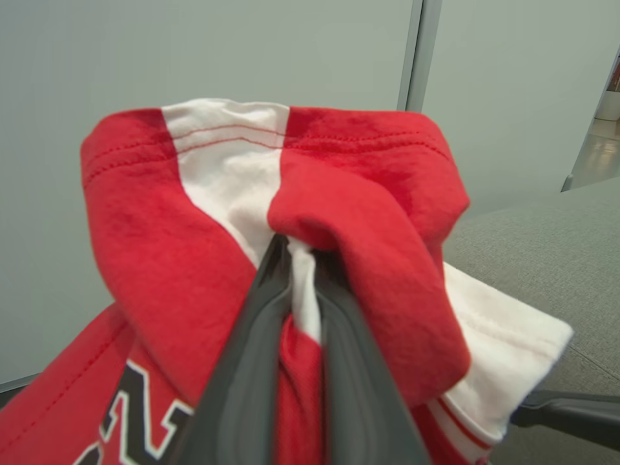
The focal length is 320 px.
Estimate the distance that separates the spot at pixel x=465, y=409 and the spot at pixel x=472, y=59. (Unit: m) Approximately 0.848 m
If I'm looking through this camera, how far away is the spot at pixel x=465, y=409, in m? Approximately 0.103 m
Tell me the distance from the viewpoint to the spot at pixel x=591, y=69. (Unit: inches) Approximately 39.1 in
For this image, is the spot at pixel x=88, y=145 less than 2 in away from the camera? No
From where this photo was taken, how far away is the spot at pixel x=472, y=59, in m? Approximately 0.733 m
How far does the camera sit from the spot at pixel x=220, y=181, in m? Approximately 0.102 m
